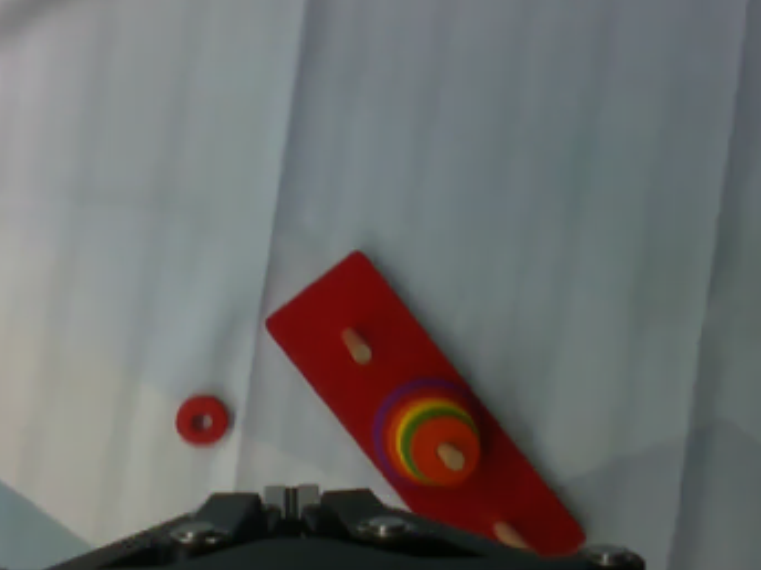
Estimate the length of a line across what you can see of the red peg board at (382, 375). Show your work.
True size ≈ 14.3 cm
Edges: (311, 286), (498, 522)
Size in pixels = √((498 - 311)² + (522 - 286)²) = 301 px
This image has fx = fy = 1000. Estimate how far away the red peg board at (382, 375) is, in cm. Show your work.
Distance = focal length × true size / size in pixels = 1000 × 14.3 / 301 = 47.5 cm
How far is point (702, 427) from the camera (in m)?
0.488
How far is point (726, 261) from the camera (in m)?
0.489
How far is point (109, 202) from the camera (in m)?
0.473
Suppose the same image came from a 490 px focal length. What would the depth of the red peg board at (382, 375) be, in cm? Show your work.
Distance = focal length × true size / size in pixels = 490 × 14.3 / 301 = 23.3 cm
